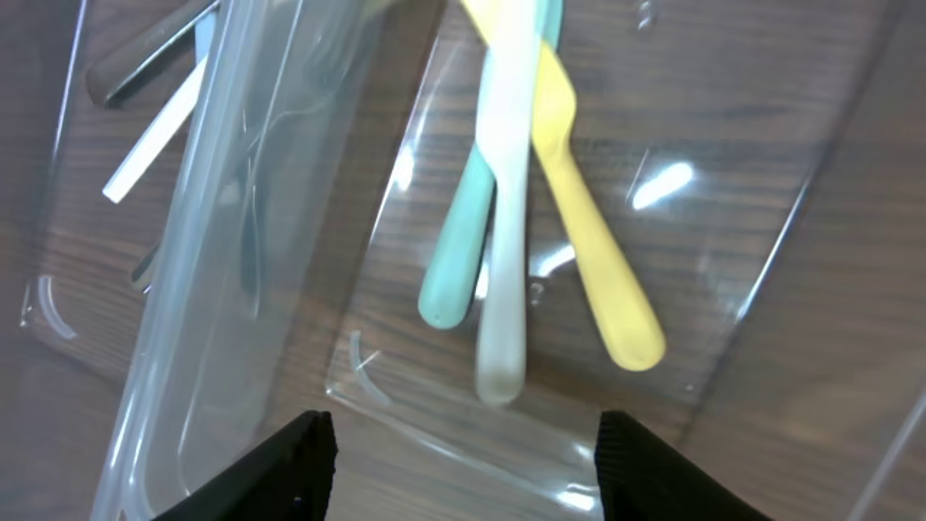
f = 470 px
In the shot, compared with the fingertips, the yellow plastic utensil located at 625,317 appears higher.
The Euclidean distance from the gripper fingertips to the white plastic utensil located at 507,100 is 0.133 m.
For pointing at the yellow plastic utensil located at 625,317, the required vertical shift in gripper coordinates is down.
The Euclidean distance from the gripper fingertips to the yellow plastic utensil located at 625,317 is 0.113 m.
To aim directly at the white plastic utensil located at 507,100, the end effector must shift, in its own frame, up.
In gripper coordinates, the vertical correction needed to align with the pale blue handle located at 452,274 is 0.023 m down.
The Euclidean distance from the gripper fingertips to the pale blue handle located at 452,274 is 0.120 m.
